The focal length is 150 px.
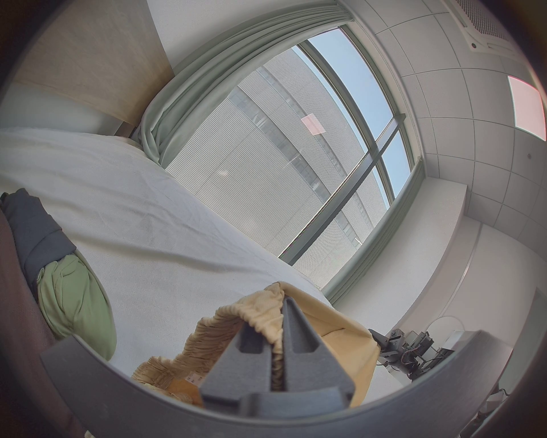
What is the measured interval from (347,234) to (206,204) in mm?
1490

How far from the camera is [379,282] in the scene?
5.243ft

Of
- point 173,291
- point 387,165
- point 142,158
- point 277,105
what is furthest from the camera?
point 387,165

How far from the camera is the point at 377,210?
171.1 cm

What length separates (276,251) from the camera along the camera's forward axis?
4.757ft

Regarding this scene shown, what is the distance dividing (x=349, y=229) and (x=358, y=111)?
51.44 inches

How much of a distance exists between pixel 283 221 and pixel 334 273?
1.011 m

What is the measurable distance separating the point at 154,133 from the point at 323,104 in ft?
4.592

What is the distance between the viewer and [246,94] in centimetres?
90.4

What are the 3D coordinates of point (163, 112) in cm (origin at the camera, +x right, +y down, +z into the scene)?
(-61.6, -60.2, 59.4)

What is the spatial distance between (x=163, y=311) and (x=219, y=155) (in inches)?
41.22

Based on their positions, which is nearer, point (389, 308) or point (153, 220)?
point (153, 220)

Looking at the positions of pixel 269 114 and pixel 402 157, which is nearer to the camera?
pixel 269 114

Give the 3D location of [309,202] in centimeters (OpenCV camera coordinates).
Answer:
(34.8, -16.2, 141.3)

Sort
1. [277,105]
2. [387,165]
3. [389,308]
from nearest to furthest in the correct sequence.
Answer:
[277,105]
[389,308]
[387,165]

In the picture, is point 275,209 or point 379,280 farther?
point 379,280

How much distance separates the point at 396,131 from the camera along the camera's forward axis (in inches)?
55.09

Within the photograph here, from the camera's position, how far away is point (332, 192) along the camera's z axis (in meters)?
1.481

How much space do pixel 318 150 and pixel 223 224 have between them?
1067 mm

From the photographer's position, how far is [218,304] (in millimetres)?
308

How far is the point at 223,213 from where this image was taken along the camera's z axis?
1.148m

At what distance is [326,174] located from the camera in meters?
1.388

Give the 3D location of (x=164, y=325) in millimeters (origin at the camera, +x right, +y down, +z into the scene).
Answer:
(-174, 169, 168)
